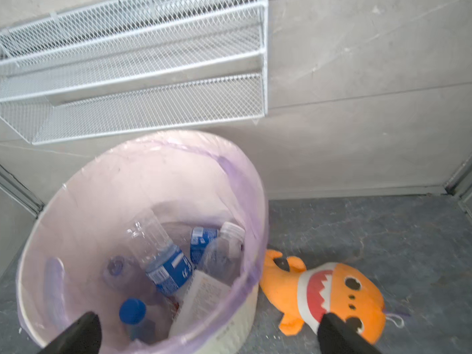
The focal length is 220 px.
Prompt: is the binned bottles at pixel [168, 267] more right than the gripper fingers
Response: no

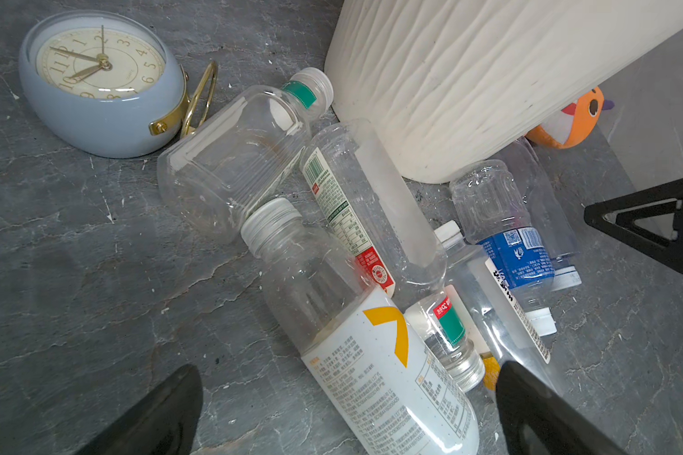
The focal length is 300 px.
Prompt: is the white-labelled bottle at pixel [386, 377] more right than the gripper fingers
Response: yes

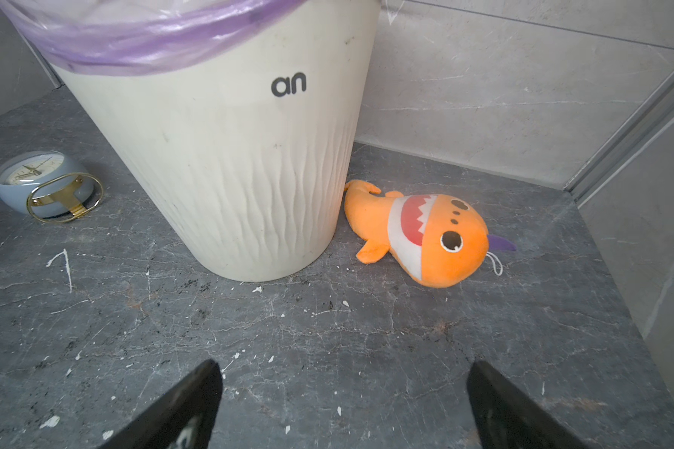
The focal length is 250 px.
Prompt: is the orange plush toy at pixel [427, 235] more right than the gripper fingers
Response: yes

